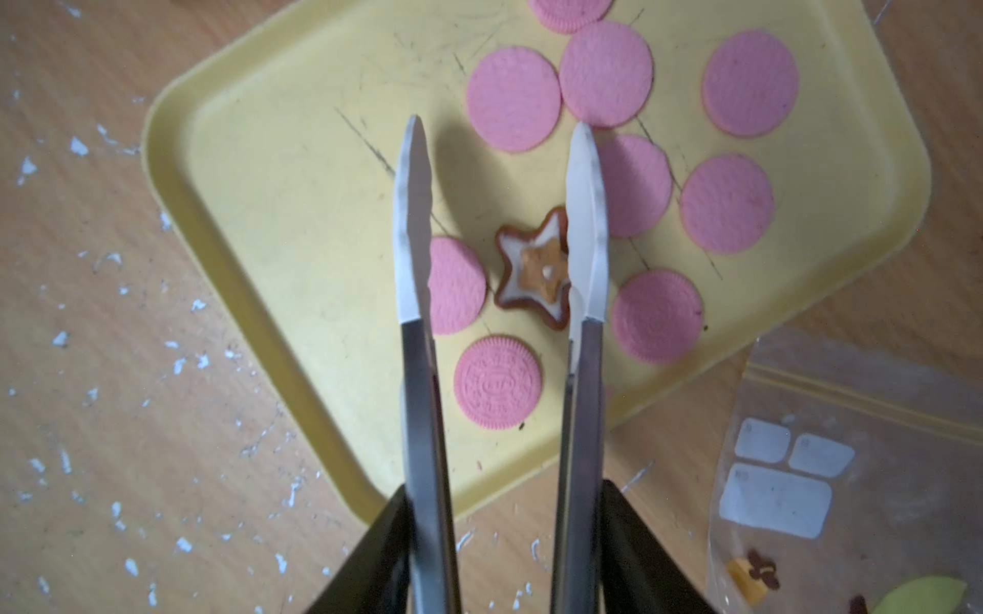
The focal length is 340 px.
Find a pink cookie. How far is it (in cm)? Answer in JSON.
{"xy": [752, 73], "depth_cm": 16.0}
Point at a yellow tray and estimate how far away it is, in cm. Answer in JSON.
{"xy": [274, 131], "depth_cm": 15.9}
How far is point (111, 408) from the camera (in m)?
0.17
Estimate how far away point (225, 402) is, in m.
0.17
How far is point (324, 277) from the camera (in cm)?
16.4
